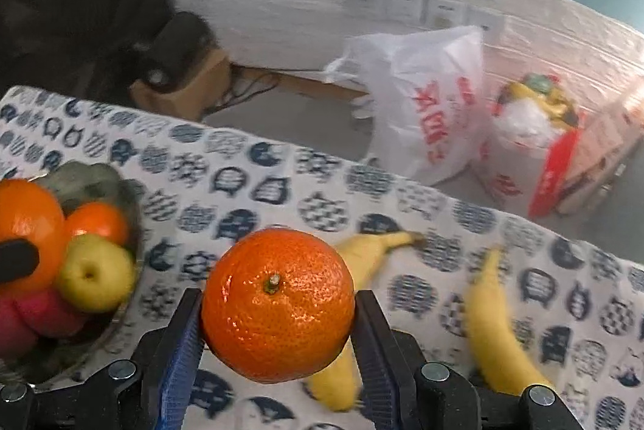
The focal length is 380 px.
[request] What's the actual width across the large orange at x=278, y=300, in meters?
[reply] 0.041 m.
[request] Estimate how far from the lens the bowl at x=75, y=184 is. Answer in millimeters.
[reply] 403 mm.
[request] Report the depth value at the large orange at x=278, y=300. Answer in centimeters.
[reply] 9.3 cm.
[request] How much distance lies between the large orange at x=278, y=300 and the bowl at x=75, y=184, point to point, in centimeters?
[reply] 39.6 cm.
